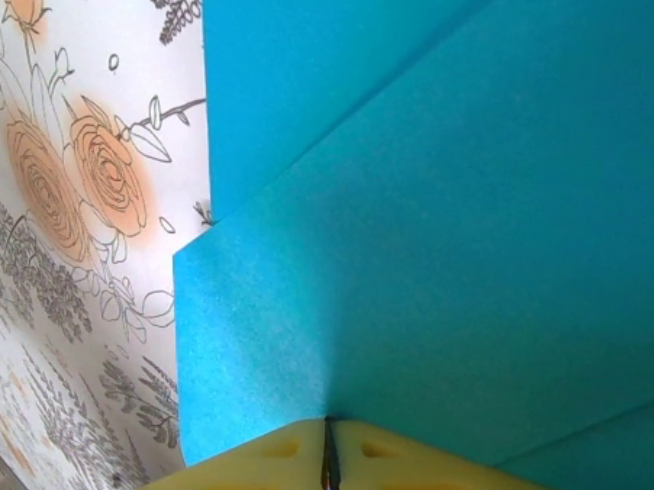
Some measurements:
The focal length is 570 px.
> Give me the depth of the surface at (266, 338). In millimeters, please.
Around 97 millimetres.
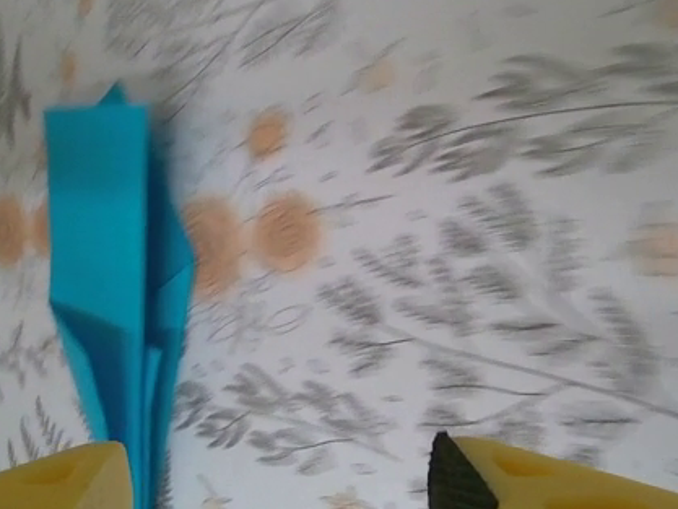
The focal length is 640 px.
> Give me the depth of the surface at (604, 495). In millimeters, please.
Around 76 millimetres.
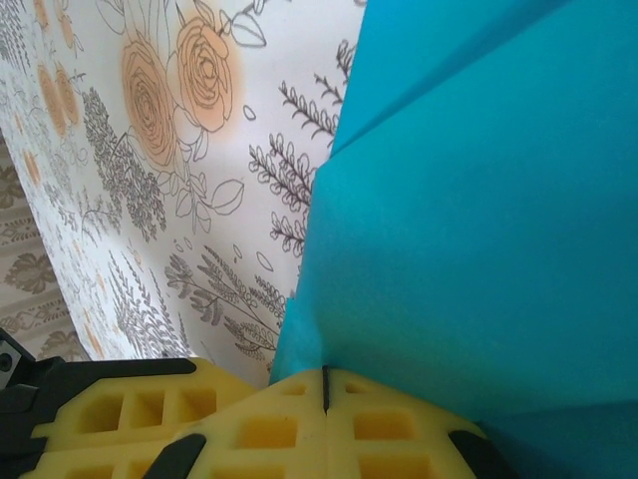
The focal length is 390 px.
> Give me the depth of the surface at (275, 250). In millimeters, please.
Around 96 millimetres.
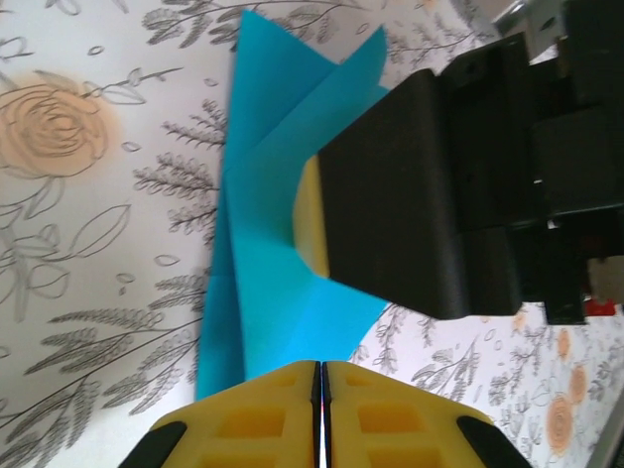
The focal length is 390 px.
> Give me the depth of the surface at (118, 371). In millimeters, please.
Around 113 millimetres.
